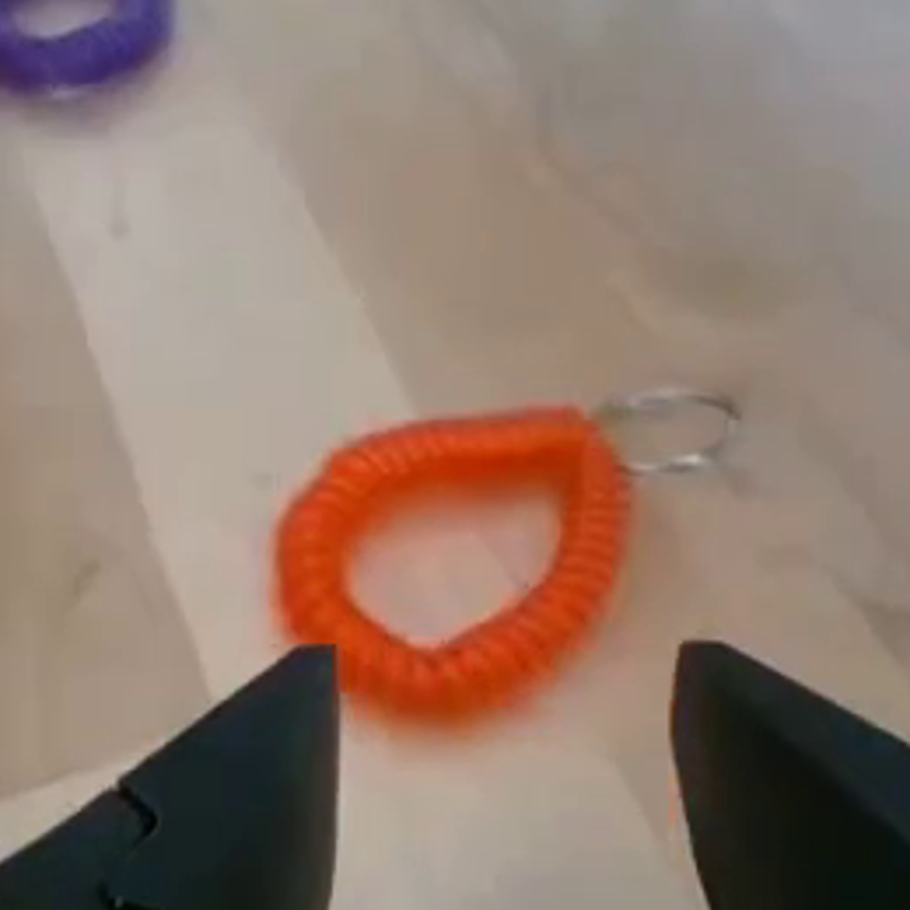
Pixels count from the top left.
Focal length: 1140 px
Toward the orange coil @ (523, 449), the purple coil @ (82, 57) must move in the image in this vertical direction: down.
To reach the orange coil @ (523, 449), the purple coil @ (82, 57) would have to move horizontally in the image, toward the right.
